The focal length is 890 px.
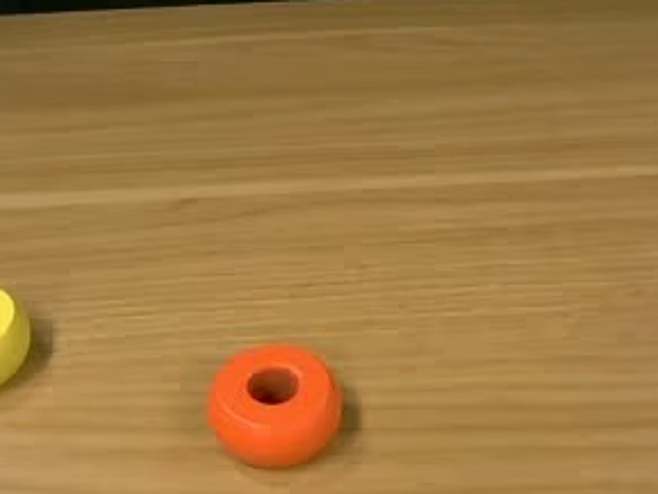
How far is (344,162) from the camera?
0.43m

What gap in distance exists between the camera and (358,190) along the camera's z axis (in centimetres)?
41.6

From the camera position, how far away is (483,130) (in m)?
0.46

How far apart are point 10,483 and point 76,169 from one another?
0.19m

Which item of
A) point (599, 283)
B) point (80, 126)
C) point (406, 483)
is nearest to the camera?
point (406, 483)

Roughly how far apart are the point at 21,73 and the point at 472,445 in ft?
1.19

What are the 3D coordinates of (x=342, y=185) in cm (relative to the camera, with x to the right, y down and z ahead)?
(0.6, -2.9, 41.8)

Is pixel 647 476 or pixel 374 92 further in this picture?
pixel 374 92

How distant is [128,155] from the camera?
44.0 cm

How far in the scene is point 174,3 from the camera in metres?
0.68

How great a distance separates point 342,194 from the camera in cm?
41.2

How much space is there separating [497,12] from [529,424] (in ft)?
1.17

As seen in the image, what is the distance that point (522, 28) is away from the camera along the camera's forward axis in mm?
562

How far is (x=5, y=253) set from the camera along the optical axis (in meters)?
0.38

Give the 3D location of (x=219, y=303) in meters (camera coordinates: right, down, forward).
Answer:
(-0.043, 0.023, 0.349)

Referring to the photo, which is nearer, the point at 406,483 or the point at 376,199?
the point at 406,483

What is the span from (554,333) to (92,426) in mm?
172

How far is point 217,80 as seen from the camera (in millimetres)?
507

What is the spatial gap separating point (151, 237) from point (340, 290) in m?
0.09

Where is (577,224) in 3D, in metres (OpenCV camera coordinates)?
(0.108, -0.010, 0.393)

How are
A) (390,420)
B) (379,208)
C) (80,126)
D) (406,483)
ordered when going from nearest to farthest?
(406,483)
(390,420)
(379,208)
(80,126)

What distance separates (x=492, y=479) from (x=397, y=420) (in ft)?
0.12

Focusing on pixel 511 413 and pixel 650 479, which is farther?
pixel 511 413
